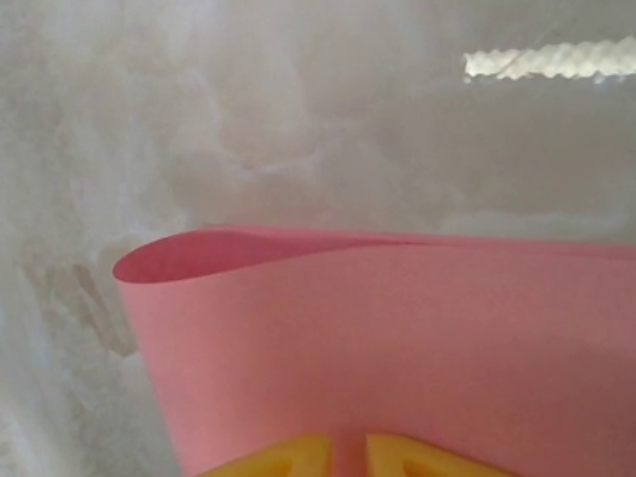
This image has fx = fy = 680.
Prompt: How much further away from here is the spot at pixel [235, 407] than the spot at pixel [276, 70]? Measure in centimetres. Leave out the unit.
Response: 2.7

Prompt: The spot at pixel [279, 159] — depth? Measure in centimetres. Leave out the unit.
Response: 9.2

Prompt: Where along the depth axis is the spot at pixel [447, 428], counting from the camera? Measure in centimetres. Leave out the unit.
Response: 8.2

